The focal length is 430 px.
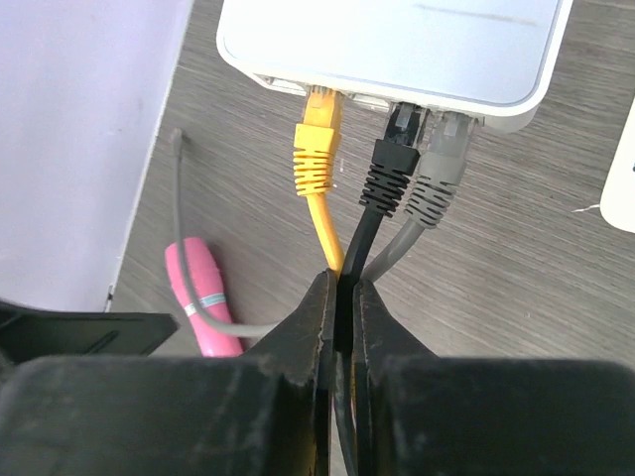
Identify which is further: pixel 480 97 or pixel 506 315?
pixel 506 315

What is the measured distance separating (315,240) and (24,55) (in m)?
0.34

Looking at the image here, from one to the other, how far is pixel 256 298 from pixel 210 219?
9.7 cm

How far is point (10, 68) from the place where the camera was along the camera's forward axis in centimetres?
43.0

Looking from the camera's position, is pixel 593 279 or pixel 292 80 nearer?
pixel 292 80

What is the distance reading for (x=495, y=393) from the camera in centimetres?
3.1

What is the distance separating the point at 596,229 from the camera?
247 millimetres

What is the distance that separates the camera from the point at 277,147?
15.40 inches

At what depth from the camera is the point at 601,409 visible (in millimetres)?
30

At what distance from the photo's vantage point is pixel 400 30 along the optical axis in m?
0.11

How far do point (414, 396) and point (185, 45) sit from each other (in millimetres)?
505

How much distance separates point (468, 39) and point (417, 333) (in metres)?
0.24

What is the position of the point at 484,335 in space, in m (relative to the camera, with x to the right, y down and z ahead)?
(0.115, 0.067, 0.285)

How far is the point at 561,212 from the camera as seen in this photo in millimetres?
258

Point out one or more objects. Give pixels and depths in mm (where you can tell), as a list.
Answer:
- black plug (393, 165): 126 mm
- grey plug (440, 178): 120 mm
- switch (397, 39): 115 mm
- yellow plug (317, 149): 132 mm
- black cable (359, 244)

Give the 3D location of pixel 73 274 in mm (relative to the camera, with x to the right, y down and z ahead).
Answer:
(-309, 46, 573)

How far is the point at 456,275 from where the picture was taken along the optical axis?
296 millimetres

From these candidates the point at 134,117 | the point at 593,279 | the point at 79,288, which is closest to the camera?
the point at 593,279
